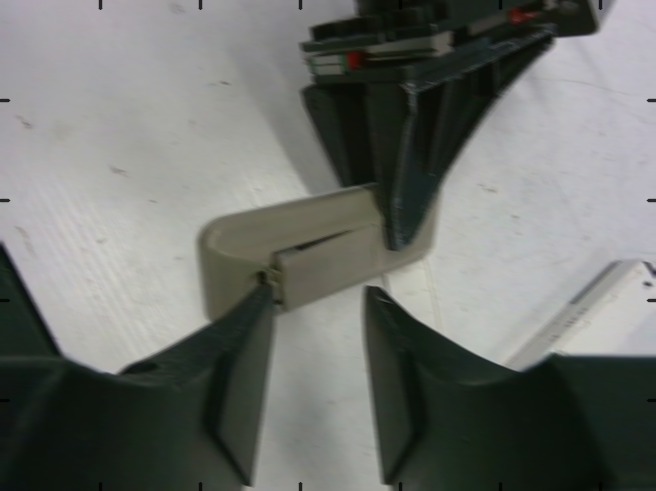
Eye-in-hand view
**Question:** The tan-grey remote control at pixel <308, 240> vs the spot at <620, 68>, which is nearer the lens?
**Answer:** tan-grey remote control at pixel <308, 240>

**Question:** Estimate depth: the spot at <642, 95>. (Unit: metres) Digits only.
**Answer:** 0.304

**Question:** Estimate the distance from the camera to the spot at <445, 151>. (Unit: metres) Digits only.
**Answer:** 0.186

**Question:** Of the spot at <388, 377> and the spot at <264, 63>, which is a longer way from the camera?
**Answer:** spot at <264, 63>

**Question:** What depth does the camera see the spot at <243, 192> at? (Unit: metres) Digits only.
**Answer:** 0.232

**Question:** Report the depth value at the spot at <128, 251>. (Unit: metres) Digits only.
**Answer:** 0.216

